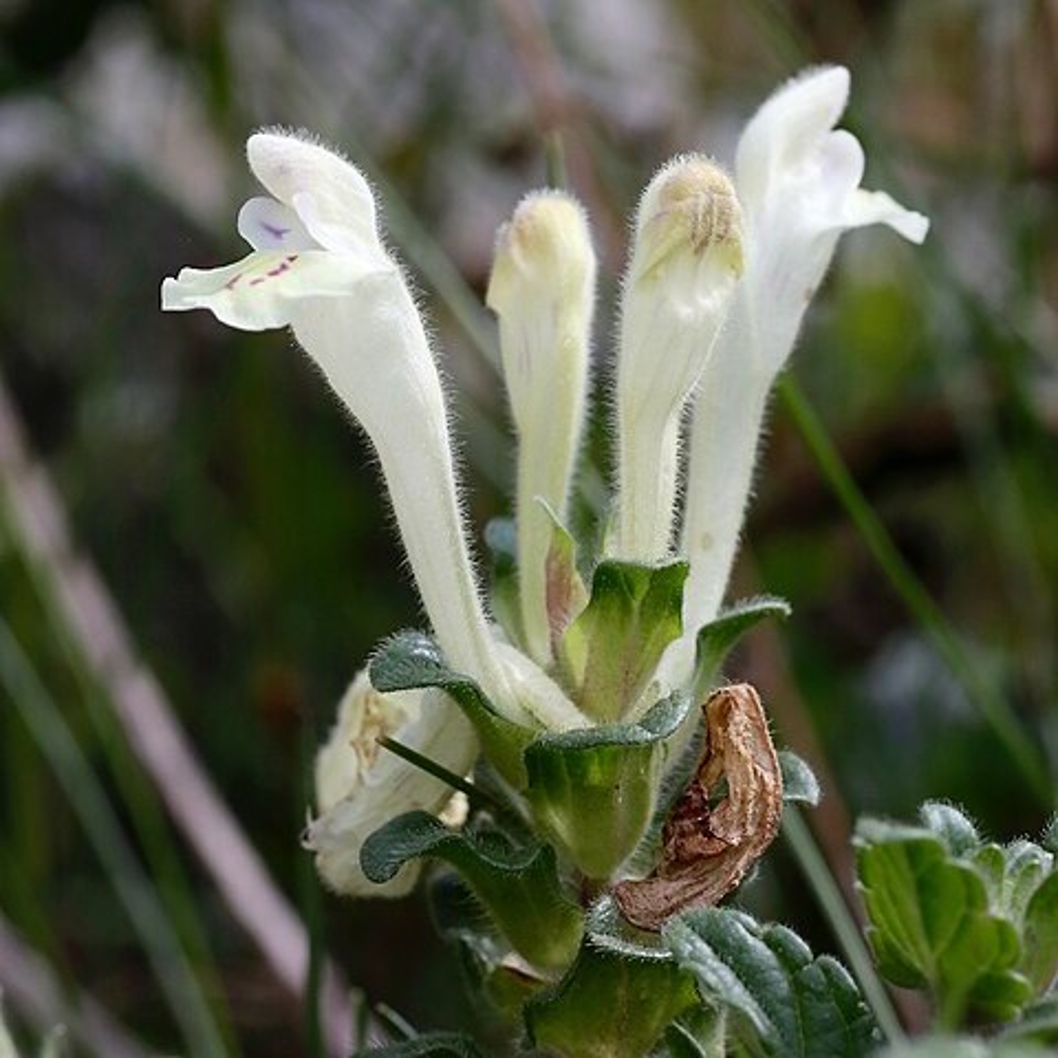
<question>How far does the flower tube at (772, 305) extend at its longest? Answer in a sentence.</question>
<answer>The actual length of the flower tube at (772, 305) is close to 2.7 centimetres.</answer>
<question>How much does the flower bud at (545, 373) measure along its longest side? Answer in a sentence.</question>
<answer>Taking its longest dimension, the flower bud at (545, 373) measures about 2.0 centimetres.</answer>
<question>How far does the brown dried leaf at (715, 827) lie from the point of view of this shot? Answer in a sentence.</question>
<answer>From where the picture was taken, the brown dried leaf at (715, 827) is about 11.6 centimetres away.</answer>
